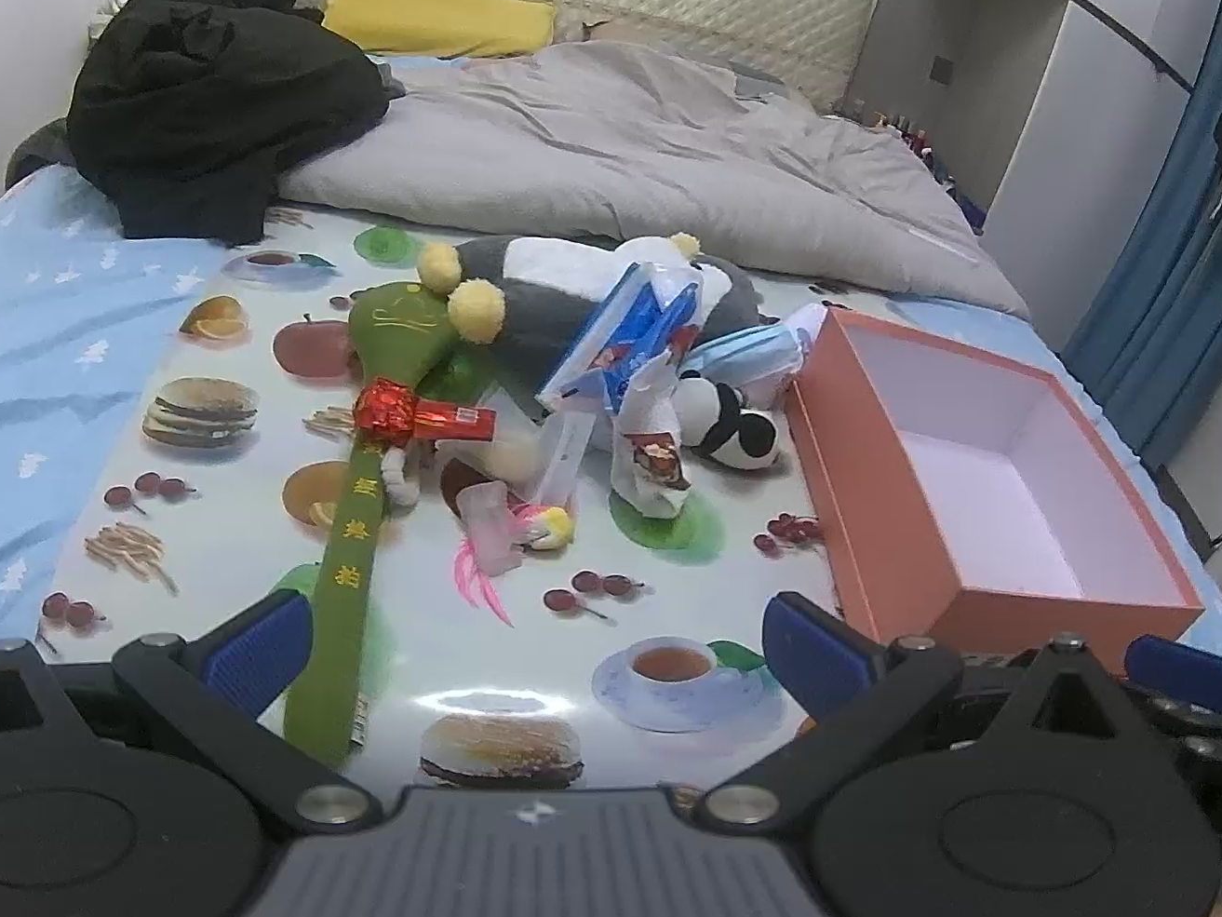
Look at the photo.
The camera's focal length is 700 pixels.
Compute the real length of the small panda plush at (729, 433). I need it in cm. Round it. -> 10 centimeters
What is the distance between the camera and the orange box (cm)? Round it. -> 59 centimeters
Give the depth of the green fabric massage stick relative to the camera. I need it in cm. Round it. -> 57 centimeters
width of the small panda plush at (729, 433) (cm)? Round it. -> 6 centimeters
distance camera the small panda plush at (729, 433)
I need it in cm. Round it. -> 56 centimeters
